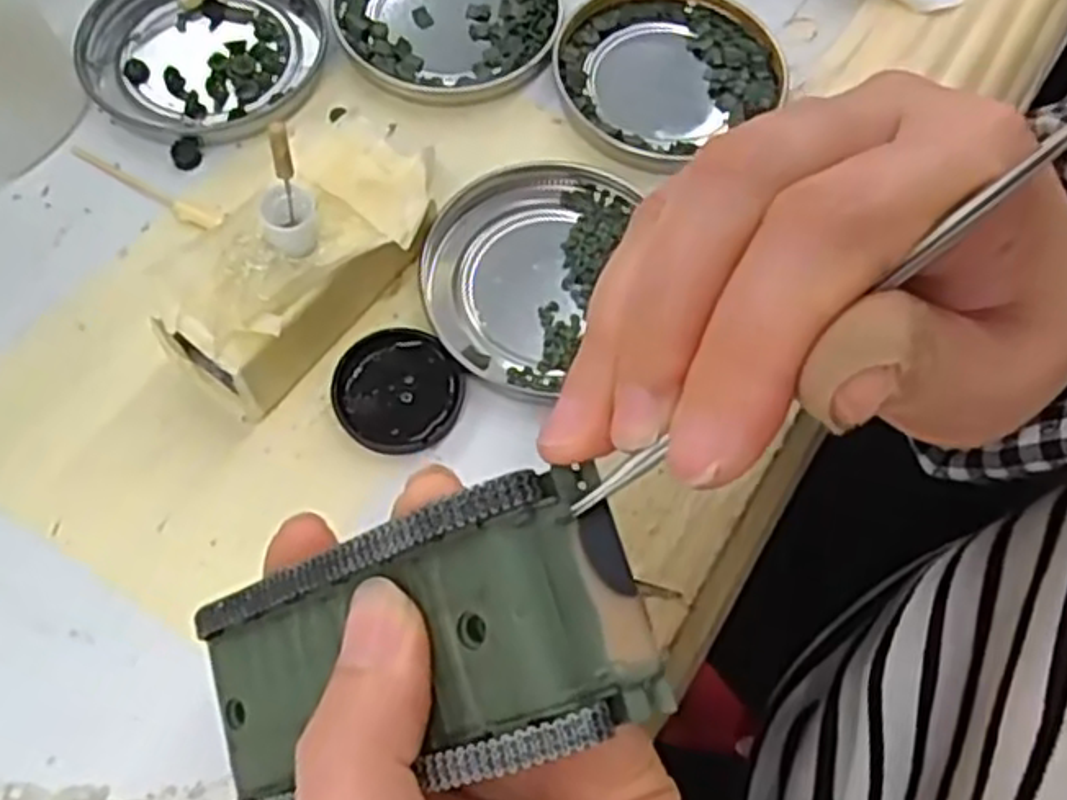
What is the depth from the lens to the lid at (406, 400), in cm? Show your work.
Edge pixels: (330, 391), (464, 391)
True span across the line of sight ≈ 3.8 cm
Apparent span = 464 - 330 = 134 px
Focal length ≈ 950 px
Depth = focal length × true span / apparent span = 950 × 3.8 / 134 = 26.9 cm
